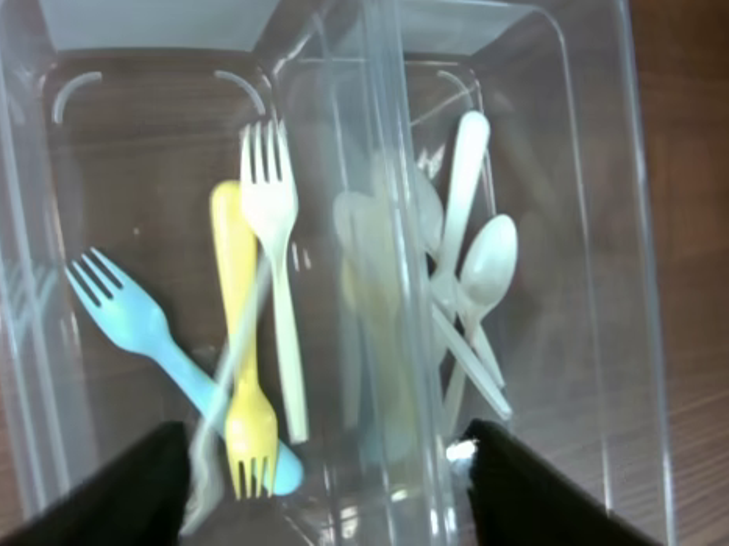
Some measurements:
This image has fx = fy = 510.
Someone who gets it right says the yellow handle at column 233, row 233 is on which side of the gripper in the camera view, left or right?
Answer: left
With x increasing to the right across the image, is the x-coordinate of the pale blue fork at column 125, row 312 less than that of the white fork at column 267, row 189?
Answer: yes
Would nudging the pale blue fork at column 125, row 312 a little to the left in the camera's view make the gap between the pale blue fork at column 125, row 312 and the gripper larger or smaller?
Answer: larger
